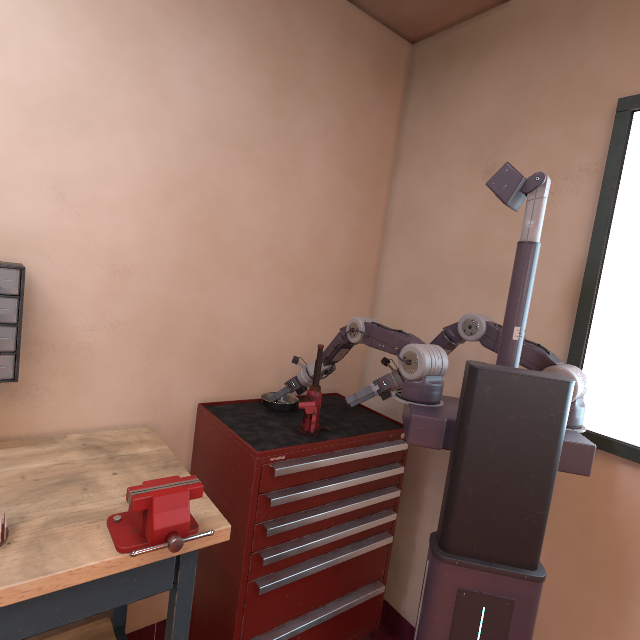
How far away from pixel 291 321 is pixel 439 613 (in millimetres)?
1120

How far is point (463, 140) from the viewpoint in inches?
67.07

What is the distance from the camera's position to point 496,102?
159.7cm

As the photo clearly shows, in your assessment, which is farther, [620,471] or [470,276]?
[470,276]

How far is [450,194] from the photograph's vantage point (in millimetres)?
1741

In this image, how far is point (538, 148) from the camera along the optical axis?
1.464 metres

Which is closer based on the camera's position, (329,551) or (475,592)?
(475,592)

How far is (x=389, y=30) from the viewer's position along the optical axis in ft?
6.068

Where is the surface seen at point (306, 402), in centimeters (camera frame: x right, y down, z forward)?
(-4.6, 27.9, 143.9)

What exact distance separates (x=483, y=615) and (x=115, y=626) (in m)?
1.220

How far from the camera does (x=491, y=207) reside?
159.3cm

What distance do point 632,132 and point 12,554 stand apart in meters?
1.848

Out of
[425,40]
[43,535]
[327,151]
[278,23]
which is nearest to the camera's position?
[43,535]

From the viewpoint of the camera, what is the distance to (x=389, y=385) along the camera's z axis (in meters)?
1.427

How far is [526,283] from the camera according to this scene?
1012 mm

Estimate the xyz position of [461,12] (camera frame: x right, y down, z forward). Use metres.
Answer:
(0.558, -1.213, 1.676)

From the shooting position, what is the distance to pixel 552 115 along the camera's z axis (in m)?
1.432

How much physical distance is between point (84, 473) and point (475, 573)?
100.4 centimetres

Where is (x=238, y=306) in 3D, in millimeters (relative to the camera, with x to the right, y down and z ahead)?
(-312, -52, 1628)

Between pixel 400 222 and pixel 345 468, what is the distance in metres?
1.112

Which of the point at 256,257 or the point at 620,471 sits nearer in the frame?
the point at 620,471

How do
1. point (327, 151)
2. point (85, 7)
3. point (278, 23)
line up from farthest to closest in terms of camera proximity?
point (327, 151) > point (278, 23) > point (85, 7)

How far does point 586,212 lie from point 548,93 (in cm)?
45.1
